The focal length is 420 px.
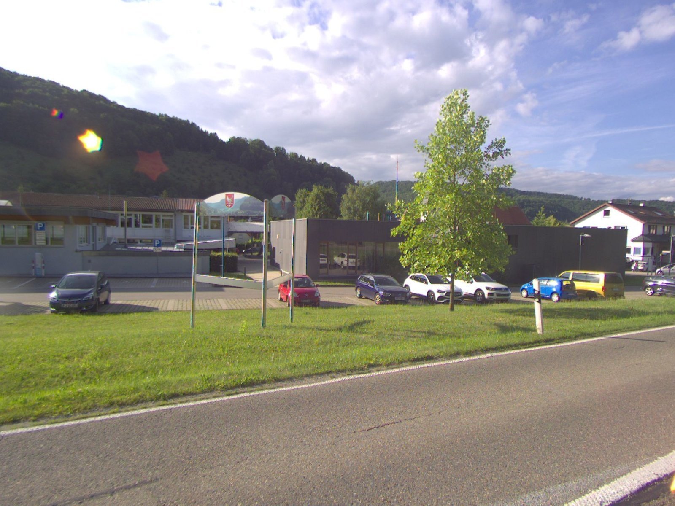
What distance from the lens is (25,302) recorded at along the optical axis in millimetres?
18460

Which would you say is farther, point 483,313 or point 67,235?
point 67,235

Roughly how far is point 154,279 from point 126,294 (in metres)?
7.39

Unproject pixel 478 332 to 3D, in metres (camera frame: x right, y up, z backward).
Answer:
(2.94, -1.60, -8.77)

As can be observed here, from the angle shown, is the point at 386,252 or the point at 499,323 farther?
the point at 386,252

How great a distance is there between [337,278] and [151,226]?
87.3 feet

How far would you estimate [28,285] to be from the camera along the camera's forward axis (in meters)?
24.5

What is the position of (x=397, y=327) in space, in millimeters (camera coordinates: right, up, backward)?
(1416, -1696, -9863)

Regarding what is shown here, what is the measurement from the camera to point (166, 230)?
159 ft

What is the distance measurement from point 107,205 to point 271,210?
1684 inches

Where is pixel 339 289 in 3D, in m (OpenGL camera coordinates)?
(0.13, -2.31, -27.30)

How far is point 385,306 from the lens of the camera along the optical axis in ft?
57.5

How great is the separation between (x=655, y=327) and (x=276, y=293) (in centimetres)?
1829

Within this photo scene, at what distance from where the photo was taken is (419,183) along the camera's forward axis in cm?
1591

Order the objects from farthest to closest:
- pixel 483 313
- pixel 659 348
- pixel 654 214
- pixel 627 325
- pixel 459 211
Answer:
1. pixel 654 214
2. pixel 459 211
3. pixel 483 313
4. pixel 627 325
5. pixel 659 348

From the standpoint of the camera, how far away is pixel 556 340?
7616 mm

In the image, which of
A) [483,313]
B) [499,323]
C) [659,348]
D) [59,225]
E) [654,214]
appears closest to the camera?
[659,348]

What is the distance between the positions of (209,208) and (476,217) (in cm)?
889

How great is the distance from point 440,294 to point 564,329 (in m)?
14.7

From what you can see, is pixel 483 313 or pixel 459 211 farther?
pixel 459 211

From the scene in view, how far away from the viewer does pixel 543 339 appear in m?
7.78

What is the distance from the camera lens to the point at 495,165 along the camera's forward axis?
14.1m

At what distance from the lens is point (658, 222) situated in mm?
69319
